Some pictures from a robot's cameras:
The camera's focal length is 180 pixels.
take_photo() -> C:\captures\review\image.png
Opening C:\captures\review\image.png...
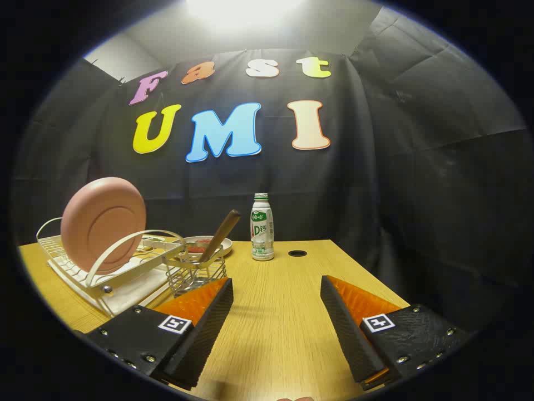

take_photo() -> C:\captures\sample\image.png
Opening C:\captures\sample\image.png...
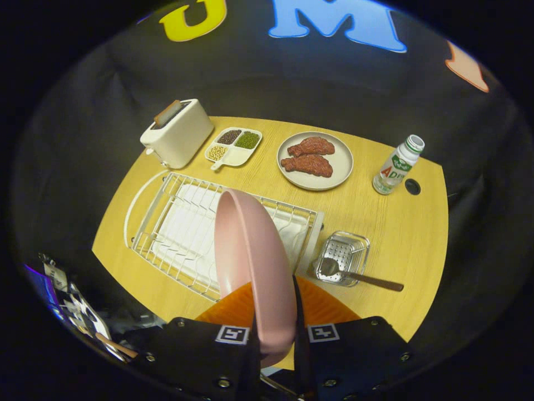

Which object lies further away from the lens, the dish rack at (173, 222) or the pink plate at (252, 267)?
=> the dish rack
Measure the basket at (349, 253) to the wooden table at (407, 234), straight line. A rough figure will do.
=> 170 millimetres
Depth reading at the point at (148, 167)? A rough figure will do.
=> 604 millimetres
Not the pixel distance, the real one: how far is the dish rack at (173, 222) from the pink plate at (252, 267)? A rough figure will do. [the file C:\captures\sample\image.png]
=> 444 millimetres
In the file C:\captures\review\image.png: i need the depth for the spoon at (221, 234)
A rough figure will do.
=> 240 millimetres
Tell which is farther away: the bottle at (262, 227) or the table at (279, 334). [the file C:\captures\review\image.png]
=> the bottle
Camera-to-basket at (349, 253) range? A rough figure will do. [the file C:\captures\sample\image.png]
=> 338 millimetres
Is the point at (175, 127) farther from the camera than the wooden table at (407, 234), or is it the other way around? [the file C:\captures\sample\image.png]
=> the point at (175, 127)
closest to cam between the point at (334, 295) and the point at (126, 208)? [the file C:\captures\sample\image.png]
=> the point at (334, 295)
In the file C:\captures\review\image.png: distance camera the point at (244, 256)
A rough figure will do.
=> 458 millimetres
